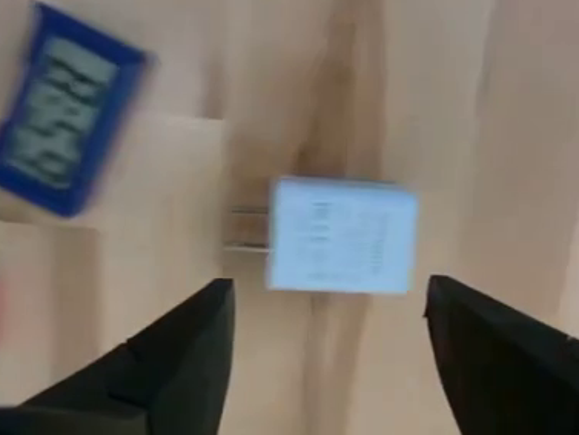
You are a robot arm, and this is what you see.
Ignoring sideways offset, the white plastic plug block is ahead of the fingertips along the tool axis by six centimetres.
